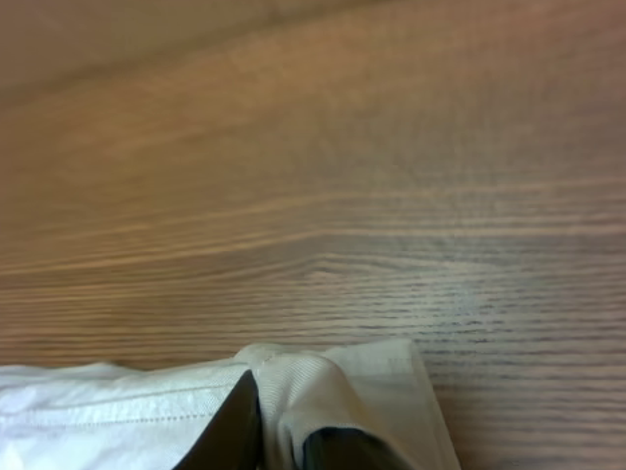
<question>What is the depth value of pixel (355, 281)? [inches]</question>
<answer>About 8.7 inches</answer>
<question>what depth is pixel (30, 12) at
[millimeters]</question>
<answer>About 259 millimeters</answer>
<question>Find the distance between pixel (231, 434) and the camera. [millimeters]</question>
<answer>About 63 millimeters</answer>
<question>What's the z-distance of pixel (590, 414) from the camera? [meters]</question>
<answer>About 0.181 meters</answer>
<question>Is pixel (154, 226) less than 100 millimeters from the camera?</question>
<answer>Nope</answer>
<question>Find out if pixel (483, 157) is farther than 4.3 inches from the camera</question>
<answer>Yep</answer>
